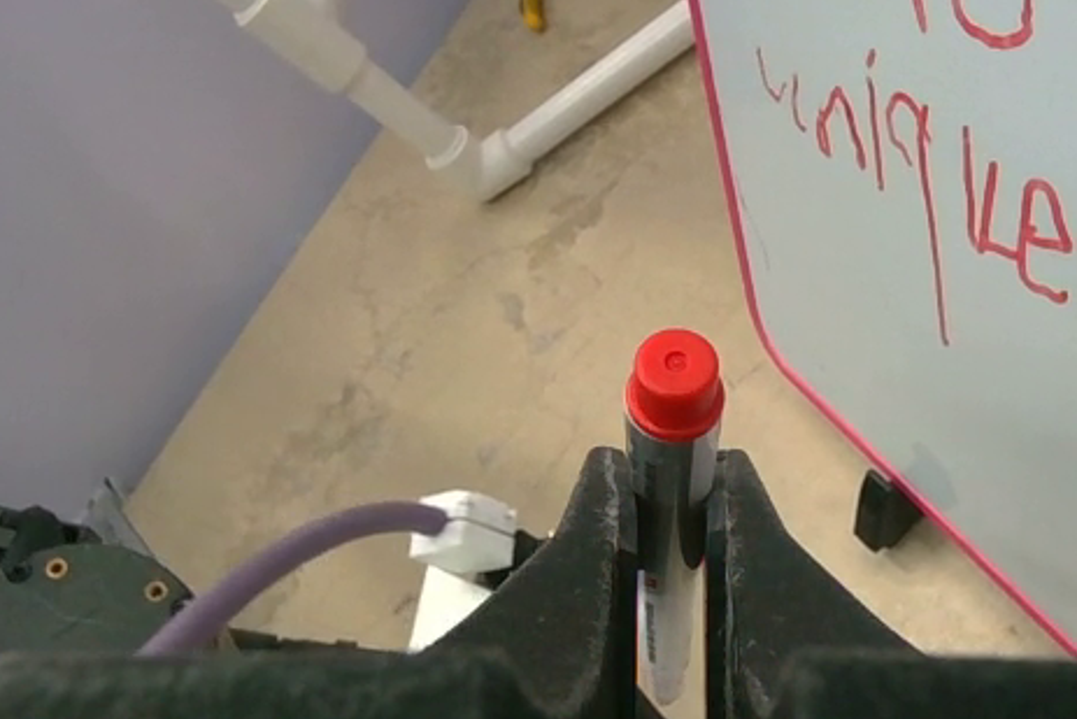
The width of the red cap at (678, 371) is 1.0 cm.
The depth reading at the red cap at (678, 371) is 10.9 cm.
